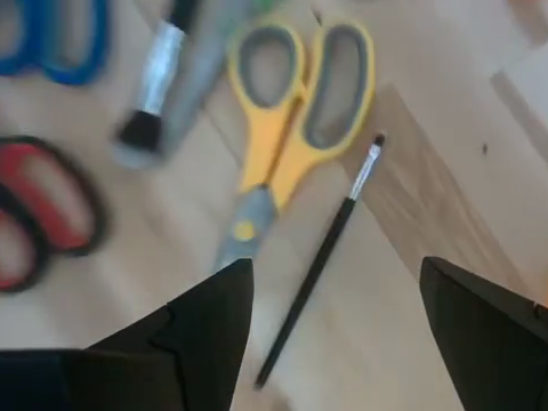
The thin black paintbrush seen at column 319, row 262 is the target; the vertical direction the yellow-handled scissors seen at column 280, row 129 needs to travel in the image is down.
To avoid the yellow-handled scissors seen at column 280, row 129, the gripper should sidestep right.
